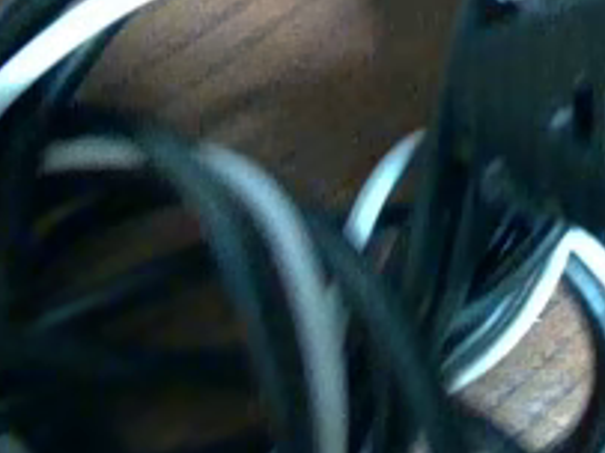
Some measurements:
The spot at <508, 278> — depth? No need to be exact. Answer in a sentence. Along the camera's viewing axis, the spot at <508, 278> is 0.13 m out.
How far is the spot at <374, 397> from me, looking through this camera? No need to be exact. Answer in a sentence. The estimated depth of the spot at <374, 397> from the camera is 0.12 m.
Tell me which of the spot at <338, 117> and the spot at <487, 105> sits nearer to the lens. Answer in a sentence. In the comparison between the spot at <338, 117> and the spot at <487, 105>, the closer to the camera is the spot at <487, 105>.
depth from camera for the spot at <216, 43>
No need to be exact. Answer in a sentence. The depth of the spot at <216, 43> is 0.14 m.
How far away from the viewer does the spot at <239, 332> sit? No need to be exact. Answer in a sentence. The picture puts the spot at <239, 332> at a depth of 0.14 m.
